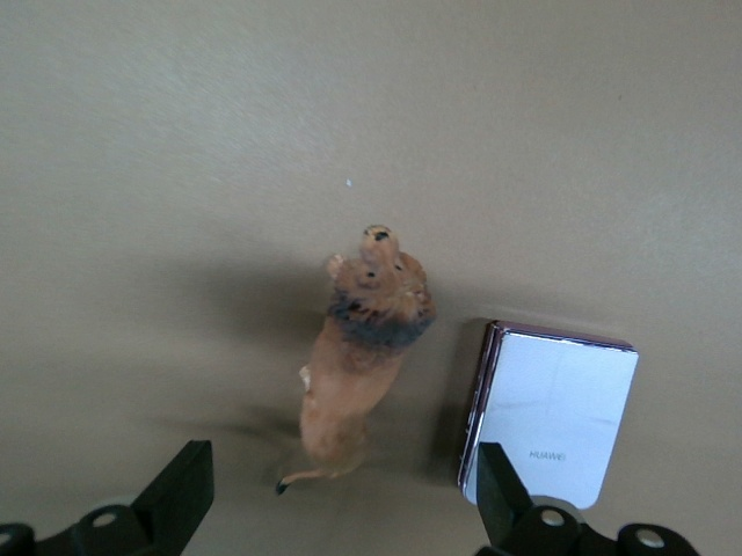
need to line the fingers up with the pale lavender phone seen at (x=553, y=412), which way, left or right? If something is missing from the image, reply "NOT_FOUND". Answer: Right
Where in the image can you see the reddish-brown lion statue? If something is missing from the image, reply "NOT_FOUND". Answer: (x=357, y=368)
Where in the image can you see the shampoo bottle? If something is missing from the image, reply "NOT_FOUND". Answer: NOT_FOUND
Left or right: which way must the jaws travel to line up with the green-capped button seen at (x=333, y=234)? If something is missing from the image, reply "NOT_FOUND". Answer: NOT_FOUND
